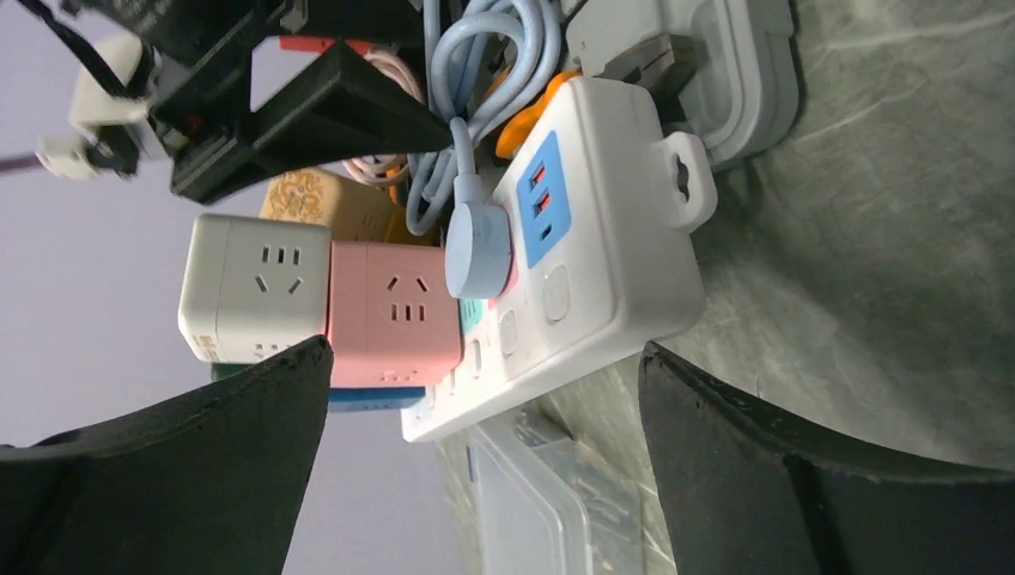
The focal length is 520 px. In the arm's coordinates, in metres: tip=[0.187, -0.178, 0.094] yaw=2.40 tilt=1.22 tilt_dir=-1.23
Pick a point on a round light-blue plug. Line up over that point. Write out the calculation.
Round light-blue plug: at (478, 249)
Going straight down, the gripper lands at: (554, 337)
Error right in the image: about -0.048 m
Error up in the image: about 0.013 m
Image right, in the arm's axes = (cos(yaw), sin(yaw)) = (cos(2.40), sin(2.40)) = (-0.737, 0.675)
Image up, in the arm's axes = (-sin(yaw), cos(yaw)) = (-0.675, -0.737)
Move = error right * image right + error up * image up = -0.048 * (-0.737, 0.675) + 0.013 * (-0.675, -0.737) = (0.027, -0.042) m
Goal = tip + move = (0.187, -0.178) + (0.027, -0.042) = (0.214, -0.220) m
Distance to move = sqrt(0.027^2 + (-0.042)^2) = 0.050 m
Lined up already (within 0.02 m)? 0.050 >= 0.02, so no
